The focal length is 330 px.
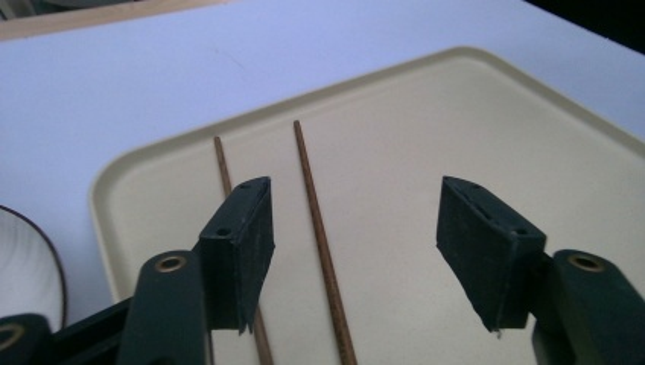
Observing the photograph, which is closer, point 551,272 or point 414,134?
point 551,272

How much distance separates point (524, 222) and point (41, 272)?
19.9 centimetres

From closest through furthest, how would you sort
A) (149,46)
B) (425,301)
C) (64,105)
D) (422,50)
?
(425,301)
(64,105)
(149,46)
(422,50)

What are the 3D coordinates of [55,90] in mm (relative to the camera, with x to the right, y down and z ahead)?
(-218, -75, 267)

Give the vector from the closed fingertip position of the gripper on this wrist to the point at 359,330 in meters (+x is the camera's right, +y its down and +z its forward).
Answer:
(0.009, 0.067, 0.053)

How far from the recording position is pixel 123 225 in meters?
0.193

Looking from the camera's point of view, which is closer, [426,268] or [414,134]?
[426,268]

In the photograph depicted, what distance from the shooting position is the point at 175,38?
333mm

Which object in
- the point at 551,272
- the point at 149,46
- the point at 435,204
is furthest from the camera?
the point at 149,46

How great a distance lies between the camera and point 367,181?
229 mm

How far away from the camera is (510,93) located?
315 millimetres

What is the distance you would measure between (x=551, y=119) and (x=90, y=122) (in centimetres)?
38.3

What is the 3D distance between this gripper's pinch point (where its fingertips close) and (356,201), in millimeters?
105

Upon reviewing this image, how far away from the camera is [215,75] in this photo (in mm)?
298

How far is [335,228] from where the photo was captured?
0.204 m

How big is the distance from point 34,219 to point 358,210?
193 mm

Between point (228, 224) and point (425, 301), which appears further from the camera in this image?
point (425, 301)

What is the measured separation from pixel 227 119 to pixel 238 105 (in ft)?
0.111

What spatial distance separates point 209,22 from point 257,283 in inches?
14.07

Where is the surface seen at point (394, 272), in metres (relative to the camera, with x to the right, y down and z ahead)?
(0.041, 0.051, 0.188)

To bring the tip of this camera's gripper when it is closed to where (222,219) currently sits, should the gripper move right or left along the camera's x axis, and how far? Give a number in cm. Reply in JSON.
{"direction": "left", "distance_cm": 3.3}

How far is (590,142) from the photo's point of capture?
10.89 inches

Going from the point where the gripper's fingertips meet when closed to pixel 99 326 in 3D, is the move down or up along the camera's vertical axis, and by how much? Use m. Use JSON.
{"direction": "down", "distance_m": 0.020}

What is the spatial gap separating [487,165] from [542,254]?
0.199 metres

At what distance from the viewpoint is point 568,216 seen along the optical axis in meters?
0.224

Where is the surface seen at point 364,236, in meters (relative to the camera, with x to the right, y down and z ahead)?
(0.025, 0.033, 0.202)

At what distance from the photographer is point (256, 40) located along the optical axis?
0.343 meters
